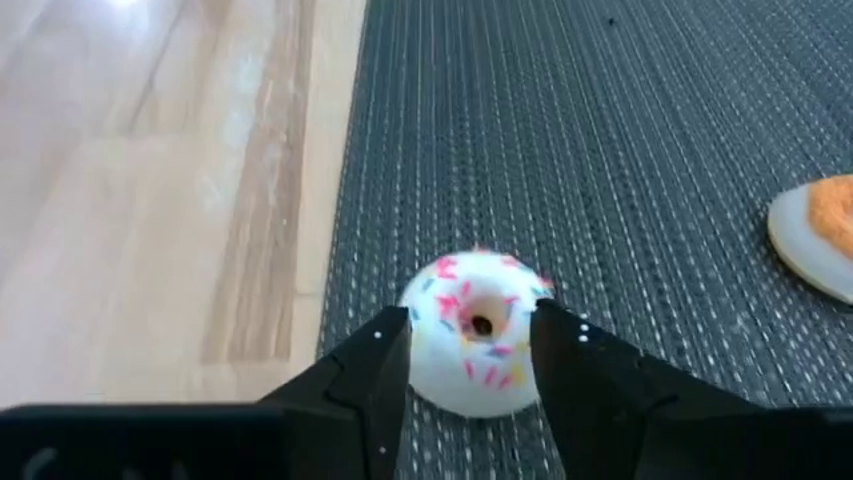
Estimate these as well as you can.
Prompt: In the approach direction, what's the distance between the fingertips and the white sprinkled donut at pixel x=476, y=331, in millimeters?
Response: 11 millimeters.

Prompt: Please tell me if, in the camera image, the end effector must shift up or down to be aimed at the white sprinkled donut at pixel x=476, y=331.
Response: Down.

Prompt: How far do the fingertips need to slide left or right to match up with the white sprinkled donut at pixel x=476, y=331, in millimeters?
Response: Right 3 millimeters.

